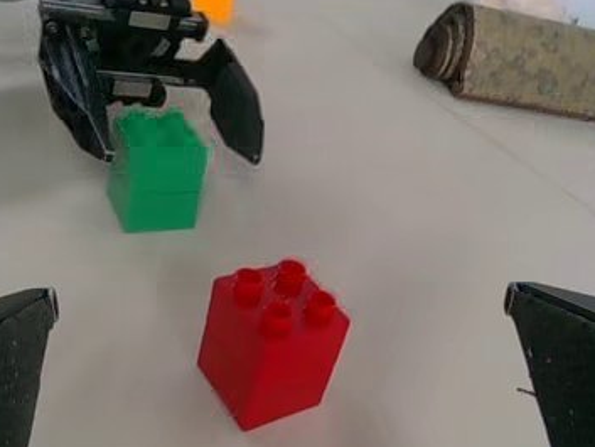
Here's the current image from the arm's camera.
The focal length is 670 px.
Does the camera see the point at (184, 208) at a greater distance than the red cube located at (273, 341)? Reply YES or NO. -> YES
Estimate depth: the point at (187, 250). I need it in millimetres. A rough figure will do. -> around 266 millimetres
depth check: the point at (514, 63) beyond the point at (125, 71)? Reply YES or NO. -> YES
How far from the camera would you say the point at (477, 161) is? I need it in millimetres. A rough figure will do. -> around 414 millimetres
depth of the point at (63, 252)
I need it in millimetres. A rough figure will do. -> around 247 millimetres
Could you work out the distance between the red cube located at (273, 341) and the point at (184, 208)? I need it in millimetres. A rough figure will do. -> around 108 millimetres
